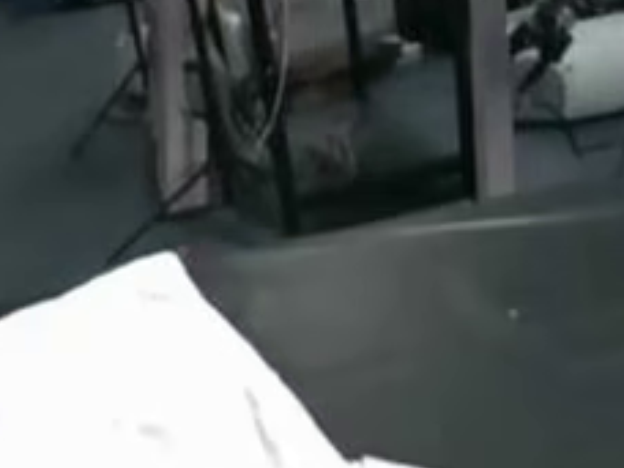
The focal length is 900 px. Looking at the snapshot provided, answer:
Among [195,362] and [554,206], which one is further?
[554,206]

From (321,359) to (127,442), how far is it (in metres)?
0.102

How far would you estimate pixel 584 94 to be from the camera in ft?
8.897

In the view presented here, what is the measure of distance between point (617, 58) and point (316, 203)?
940mm

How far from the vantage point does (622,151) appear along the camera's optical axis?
255.4cm

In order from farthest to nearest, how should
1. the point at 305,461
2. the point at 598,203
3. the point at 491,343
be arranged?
the point at 598,203 → the point at 491,343 → the point at 305,461

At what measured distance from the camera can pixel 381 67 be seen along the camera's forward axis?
364.4cm

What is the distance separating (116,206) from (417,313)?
245.2cm

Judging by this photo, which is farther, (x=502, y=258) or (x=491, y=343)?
(x=502, y=258)

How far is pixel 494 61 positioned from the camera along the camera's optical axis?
1.645 metres

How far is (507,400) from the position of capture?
39.2 cm

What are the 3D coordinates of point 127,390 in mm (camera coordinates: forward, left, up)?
(431, 91, -76)

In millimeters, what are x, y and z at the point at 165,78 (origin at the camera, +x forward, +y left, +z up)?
(2441, 402, 419)

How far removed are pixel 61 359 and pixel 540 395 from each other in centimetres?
23.9

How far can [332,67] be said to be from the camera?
3.665 metres

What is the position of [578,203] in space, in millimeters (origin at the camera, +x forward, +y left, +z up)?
(543, -149, 16)

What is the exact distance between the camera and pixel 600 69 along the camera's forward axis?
2.690m

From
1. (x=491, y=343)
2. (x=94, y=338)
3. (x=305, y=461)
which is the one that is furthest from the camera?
(x=94, y=338)

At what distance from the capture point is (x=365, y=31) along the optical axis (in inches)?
156.23

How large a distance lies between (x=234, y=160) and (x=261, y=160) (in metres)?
0.136

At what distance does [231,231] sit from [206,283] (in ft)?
6.386

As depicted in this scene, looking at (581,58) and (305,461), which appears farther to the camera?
(581,58)

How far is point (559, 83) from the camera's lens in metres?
2.716
